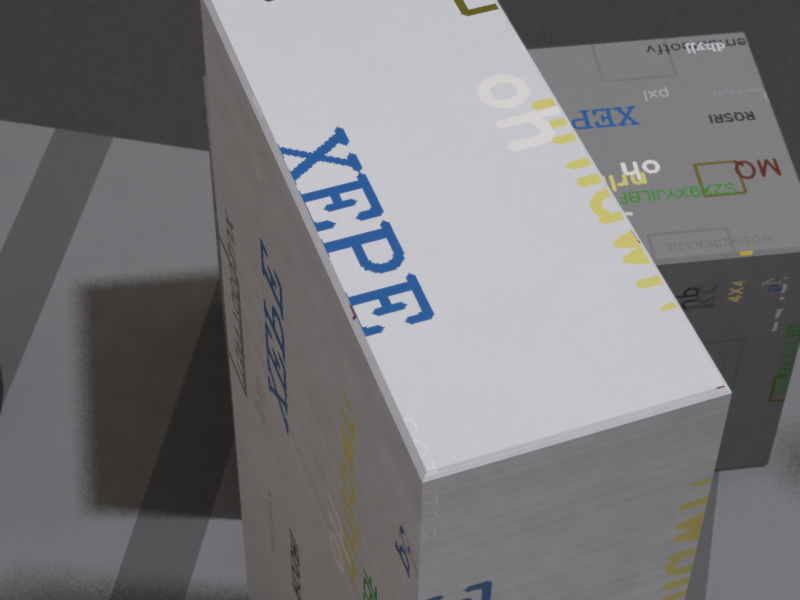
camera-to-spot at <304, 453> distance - 28.9 cm
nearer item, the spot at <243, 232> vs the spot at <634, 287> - The spot at <634, 287>
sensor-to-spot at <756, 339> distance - 40.6 cm
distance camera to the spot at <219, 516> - 43.0 cm
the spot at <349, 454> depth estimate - 25.7 cm
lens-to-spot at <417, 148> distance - 25.4 cm
